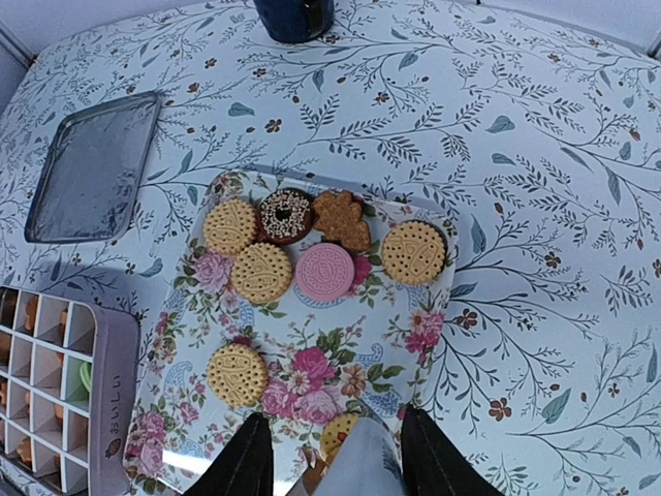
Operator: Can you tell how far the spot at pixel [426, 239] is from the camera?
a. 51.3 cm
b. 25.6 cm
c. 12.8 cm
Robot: b
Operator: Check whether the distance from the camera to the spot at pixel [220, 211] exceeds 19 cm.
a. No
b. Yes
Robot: b
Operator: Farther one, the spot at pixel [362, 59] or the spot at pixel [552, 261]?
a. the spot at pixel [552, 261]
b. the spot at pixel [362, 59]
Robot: b
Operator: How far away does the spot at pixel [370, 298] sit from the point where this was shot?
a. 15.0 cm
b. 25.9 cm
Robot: b
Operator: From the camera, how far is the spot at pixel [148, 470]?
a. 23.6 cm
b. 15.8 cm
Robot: a
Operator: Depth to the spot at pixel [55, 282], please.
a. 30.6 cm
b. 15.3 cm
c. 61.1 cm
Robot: a
